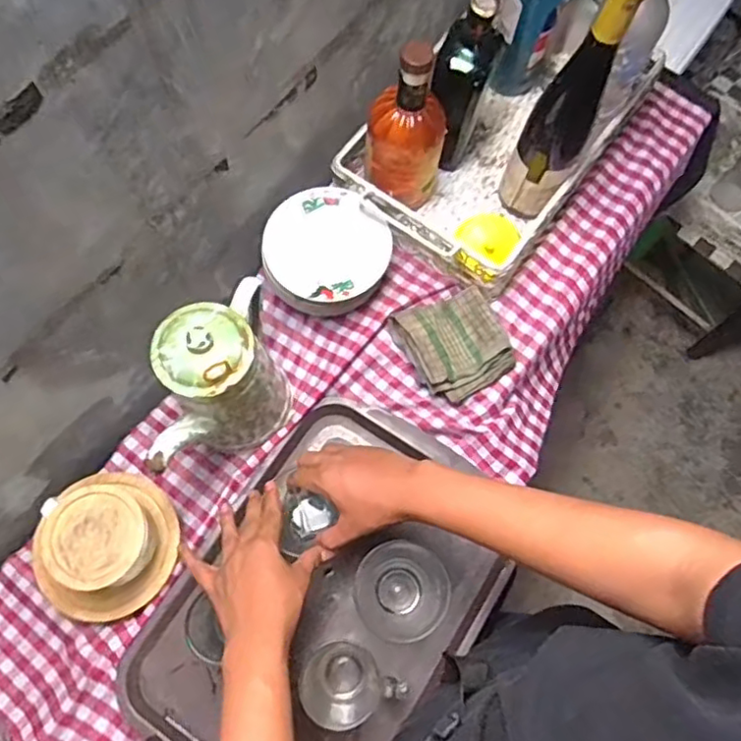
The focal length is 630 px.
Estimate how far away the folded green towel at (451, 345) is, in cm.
75.6
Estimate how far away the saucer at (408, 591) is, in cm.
69.7
